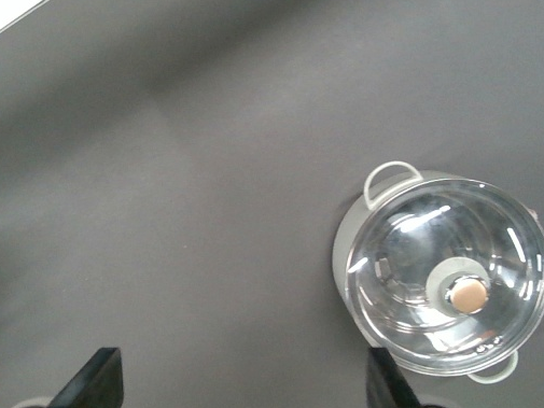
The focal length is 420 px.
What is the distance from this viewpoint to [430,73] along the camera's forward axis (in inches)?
23.38

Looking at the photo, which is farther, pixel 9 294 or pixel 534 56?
pixel 9 294

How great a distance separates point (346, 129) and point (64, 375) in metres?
0.59

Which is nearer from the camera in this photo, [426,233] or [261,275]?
[426,233]

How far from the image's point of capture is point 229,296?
24.95 inches

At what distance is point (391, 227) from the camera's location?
1.916ft

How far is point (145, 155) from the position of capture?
2.015 ft

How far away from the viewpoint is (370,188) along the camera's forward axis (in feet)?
1.78

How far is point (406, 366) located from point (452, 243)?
194 millimetres

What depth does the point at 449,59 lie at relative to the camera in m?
0.59

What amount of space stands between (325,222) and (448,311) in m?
0.22

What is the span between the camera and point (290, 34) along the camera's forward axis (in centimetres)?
59.3

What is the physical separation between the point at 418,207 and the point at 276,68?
0.907 feet

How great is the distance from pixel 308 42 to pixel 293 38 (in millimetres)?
22

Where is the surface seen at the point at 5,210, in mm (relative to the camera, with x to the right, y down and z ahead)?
(-409, 10, 628)

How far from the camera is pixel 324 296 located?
0.63 m

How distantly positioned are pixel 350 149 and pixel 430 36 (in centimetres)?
19.0

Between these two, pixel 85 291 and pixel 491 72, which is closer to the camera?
pixel 491 72

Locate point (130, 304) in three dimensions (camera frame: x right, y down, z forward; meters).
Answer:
(-0.219, 0.156, 0.639)

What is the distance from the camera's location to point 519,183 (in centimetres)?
60.7

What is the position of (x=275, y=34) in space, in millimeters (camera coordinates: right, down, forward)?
(5, -238, 593)
